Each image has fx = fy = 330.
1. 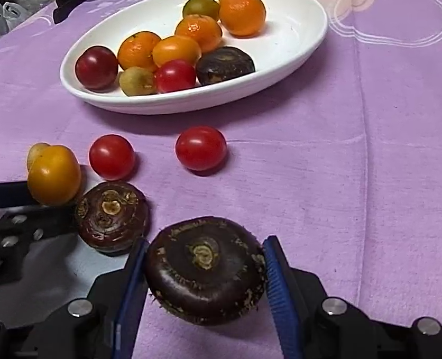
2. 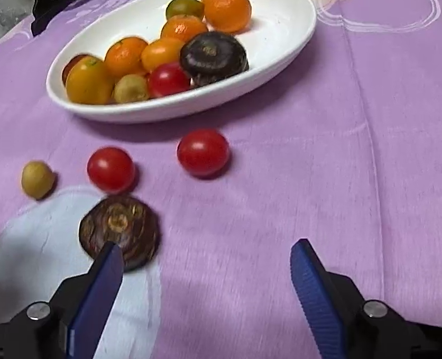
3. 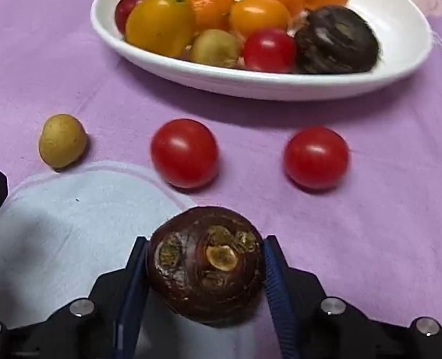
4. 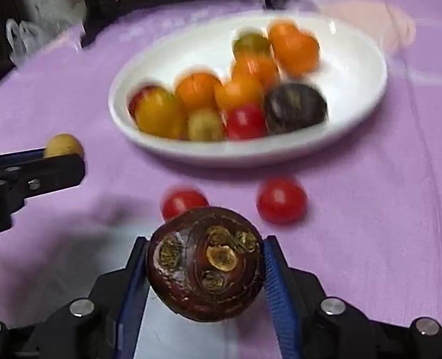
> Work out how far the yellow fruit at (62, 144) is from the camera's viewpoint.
6.5 inches
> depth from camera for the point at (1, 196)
3.9 inches
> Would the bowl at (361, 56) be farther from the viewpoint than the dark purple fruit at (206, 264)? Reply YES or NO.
YES
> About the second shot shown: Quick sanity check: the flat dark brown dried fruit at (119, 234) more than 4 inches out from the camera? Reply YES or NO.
YES
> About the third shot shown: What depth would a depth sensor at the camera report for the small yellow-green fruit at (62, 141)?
5.7 inches
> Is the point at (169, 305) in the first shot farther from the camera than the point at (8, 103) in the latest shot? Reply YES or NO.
NO
